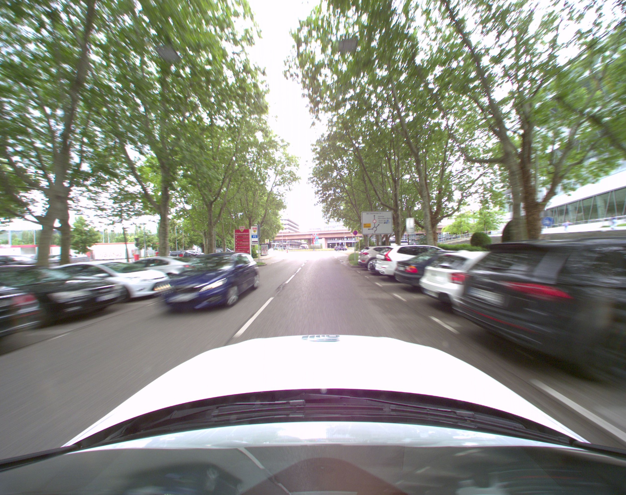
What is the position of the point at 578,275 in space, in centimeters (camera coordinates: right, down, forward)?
(305, 34, 274)

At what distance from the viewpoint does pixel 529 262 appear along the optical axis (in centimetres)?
300

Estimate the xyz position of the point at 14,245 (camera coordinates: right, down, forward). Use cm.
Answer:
(-5251, -4, 4065)

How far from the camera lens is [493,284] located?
3.26 m

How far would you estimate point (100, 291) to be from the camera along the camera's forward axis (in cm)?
601

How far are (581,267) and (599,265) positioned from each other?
13.3 inches

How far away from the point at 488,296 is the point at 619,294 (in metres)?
1.23

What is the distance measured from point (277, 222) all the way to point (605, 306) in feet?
206

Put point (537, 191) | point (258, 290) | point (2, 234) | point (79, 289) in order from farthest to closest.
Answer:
1. point (2, 234)
2. point (537, 191)
3. point (258, 290)
4. point (79, 289)

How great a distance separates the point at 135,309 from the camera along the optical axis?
21.7 feet

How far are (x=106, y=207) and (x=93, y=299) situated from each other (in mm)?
24499

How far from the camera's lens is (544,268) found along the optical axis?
2.86 meters

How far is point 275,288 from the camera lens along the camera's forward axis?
28.8 ft

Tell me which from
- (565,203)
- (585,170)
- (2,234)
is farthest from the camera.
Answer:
(565,203)

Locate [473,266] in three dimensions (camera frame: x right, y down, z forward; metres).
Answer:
(2.56, 0.33, 3.85)

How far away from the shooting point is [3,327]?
3.76m

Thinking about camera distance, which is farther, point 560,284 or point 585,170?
point 585,170

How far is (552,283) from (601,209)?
105 metres

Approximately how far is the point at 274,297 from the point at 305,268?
974 cm

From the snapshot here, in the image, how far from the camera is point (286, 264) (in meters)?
21.9

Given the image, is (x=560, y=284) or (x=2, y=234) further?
(x=2, y=234)

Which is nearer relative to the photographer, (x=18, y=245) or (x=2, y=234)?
(x=2, y=234)

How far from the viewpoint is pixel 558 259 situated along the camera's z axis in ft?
9.41
